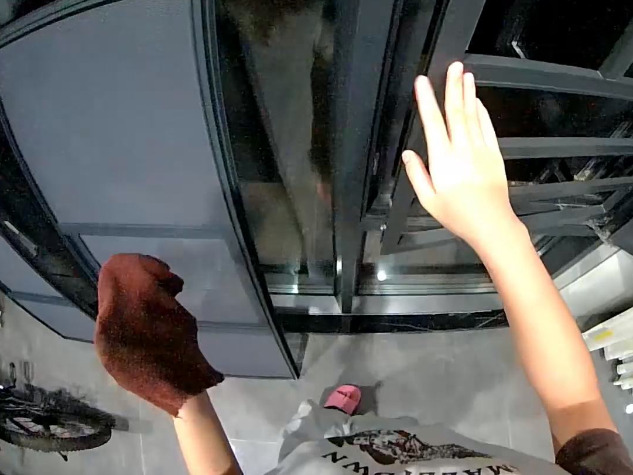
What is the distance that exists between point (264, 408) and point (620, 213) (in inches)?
51.37

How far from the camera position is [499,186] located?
27.6 centimetres

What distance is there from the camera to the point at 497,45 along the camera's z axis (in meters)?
0.840

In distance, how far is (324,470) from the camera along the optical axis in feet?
0.770

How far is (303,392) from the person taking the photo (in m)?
1.285

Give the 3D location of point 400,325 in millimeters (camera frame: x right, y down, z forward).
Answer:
(312, 336, 1320)

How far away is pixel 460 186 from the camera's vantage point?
10.87 inches

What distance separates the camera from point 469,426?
1167 millimetres

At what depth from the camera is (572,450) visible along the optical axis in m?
0.212

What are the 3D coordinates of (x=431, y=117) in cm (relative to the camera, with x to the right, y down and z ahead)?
(9.1, -9.9, 27.3)

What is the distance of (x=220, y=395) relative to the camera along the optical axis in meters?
1.195

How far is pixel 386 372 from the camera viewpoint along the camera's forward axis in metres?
1.273

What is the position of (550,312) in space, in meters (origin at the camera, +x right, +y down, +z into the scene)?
(0.204, 0.070, 0.265)
